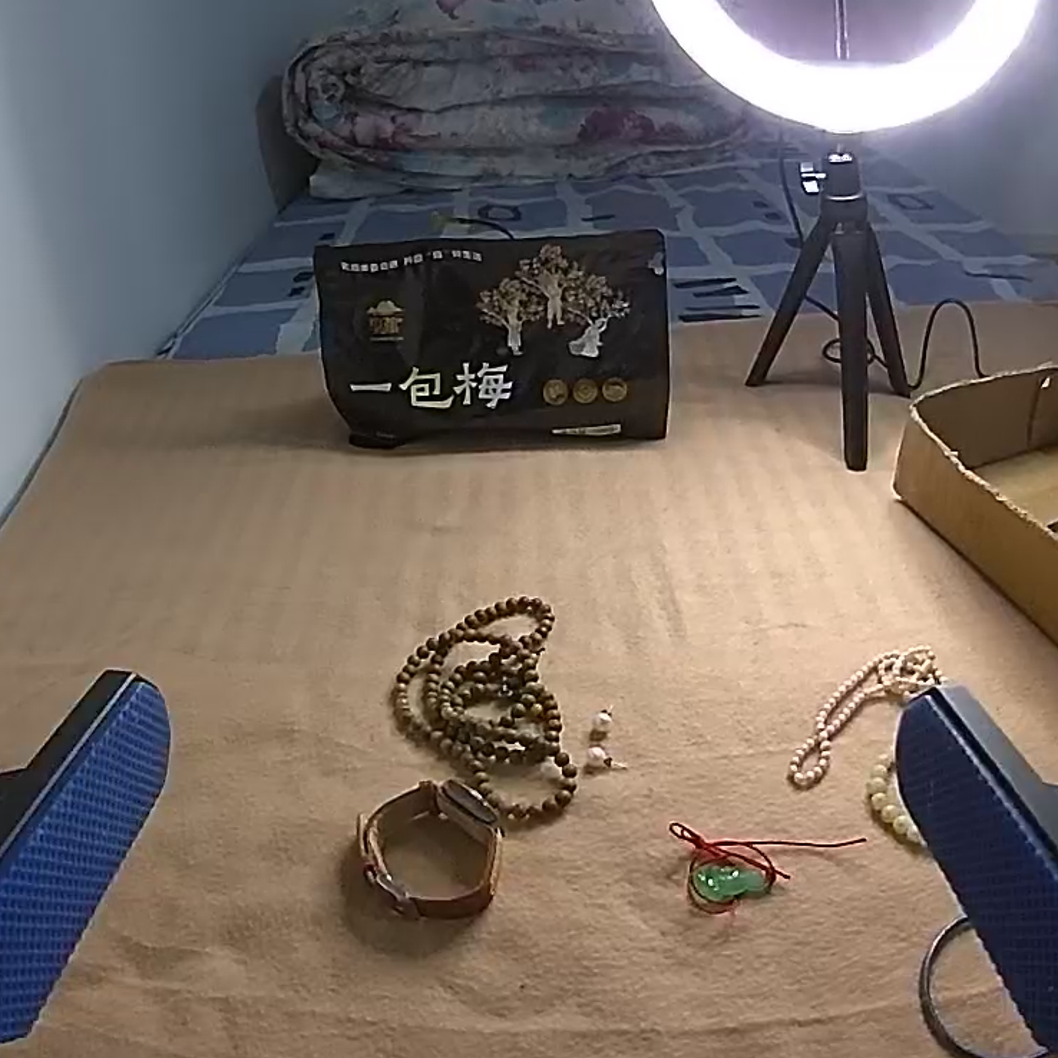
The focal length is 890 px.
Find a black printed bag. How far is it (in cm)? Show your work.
Location: (468, 334)
Edge pixels: (322, 347), (667, 333)
Size in the image = sqrt((667 - 322)^2 + (347 - 333)^2) = 345 px
Real size: about 23.6 cm
Distance from the camera = focal length * real size / size in the image = 890 * 23.6 / 345 = 60.9 cm
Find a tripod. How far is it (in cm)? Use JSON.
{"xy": [843, 225], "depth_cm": 55.2}
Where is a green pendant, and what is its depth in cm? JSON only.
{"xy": [716, 885], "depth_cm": 30.6}
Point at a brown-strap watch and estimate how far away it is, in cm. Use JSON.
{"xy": [436, 800], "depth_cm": 34.5}
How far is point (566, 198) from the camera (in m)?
1.217
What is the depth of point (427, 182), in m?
1.286
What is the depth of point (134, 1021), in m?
0.258
